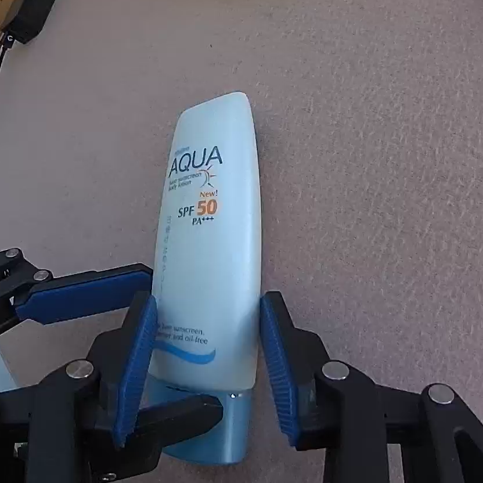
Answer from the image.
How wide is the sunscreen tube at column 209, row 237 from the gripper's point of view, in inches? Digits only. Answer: 1.5
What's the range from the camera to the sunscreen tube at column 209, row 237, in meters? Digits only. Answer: 0.121
